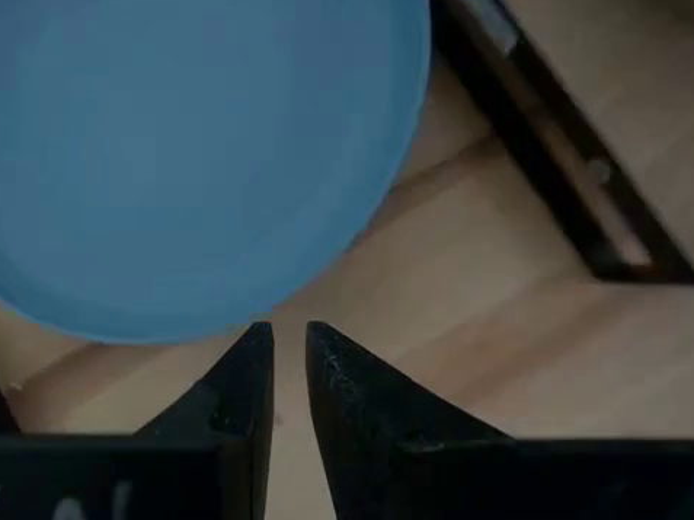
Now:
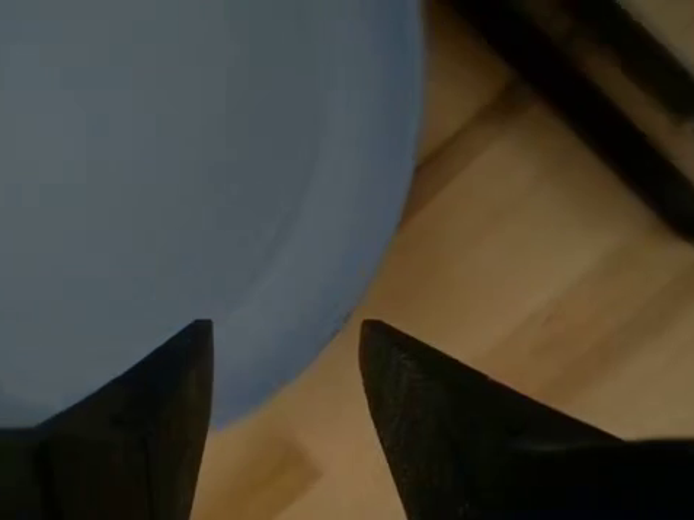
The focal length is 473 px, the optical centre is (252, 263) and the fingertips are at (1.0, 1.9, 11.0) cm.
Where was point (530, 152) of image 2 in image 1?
[491, 188]
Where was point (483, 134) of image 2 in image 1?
[458, 170]
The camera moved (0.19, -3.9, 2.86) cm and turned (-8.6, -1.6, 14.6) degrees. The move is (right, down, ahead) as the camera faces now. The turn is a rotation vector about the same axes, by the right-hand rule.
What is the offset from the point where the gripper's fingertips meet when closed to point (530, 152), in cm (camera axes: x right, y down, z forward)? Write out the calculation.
Same point in image 1: (491, 188)
Lens distortion: small
With the camera's turn undone = (491, 188) rotated by (8.6, 1.6, -14.6) degrees = (482, 48)
Disparity in y = 48 - 152 = -104 px
Pixels from centre = 48 - 263 = -215 px
Depth = (focal length · move down - pixels from centre · move ahead) / disparity = (473 · (-3.9) - (-215) · 2.86) / (-104) = (-1844.7 - (-614.9)) / (-104) = -1229.8 / (-104) = 11.8 cm
Right of the camera = (x - centre x) · depth / focal length = (530 - 252) · 11.8 / 473 = 6.9 cm
Down from the camera = (y - centre y) · depth / focal length = (152 - 263) · 11.8 / 473 = -2.8 cm
From the fingertips = (right, down, depth) - fingertips = (6.9, -2.8, 11.8) - (1.0, 1.9, 11.0) = (5.9, -4.7, 0.8) cm
Between the fingers? no
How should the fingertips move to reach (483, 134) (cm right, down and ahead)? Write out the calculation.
Same point in image 1: (458, 170)
Lens distortion: small
With the camera's turn undone = (458, 170) rotated by (8.6, 1.6, -14.6) degrees = (443, 38)
Disparity in y = 38 - 134 = -96 px
Pixels from centre = 38 - 263 = -225 px
Depth = (focal length · move down - pixels from centre · move ahead) / disparity = (473 · (-3.9) - (-225) · 2.86) / (-96) = (-1844.7 - (-643.5)) / (-96) = -1201.2 / (-96) = 12.5 cm
Right of the camera = (x - centre x) · depth / focal length = (483 - 252) · 12.5 / 473 = 6.1 cm
Down from the camera = (y - centre y) · depth / focal length = (134 - 263) · 12.5 / 473 = -3.4 cm
From the fingertips = (right, down, depth) - fingertips = (6.1, -3.4, 12.5) - (1.0, 1.9, 11.0) = (5.1, -5.3, 1.5) cm
Between the fingers? no
